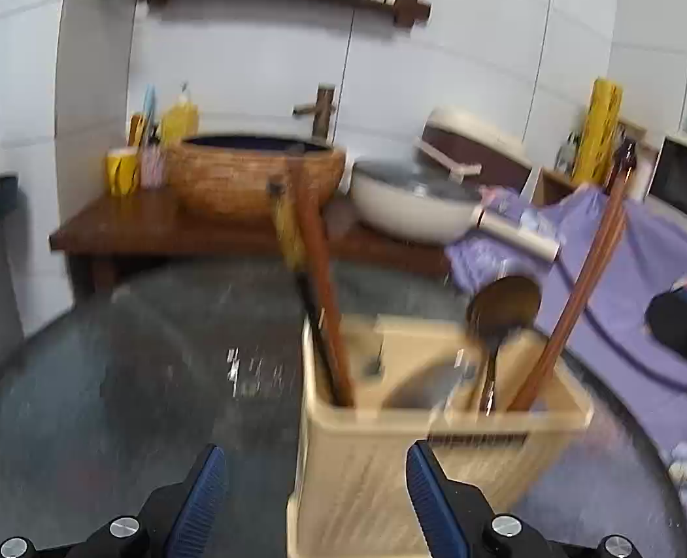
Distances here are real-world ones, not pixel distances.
A straight line from the spot at pixel column 195, row 204 to the spot at pixel column 264, row 82 would be 47.0 centimetres long.
From the look of it, the spot at pixel column 556, row 68 is 105.0 centimetres from the camera.
Seen from the camera, the spot at pixel column 202, row 349 lies at a depth of 40.4 centimetres.
The photo places the spot at pixel column 195, row 204 at a depth of 74.3 centimetres.
The camera's distance to the spot at pixel column 264, row 82 comes out to 98.8 centimetres.
Between the spot at pixel column 442, row 277 and the spot at pixel column 67, row 400, the lens is nearest to the spot at pixel column 67, row 400.
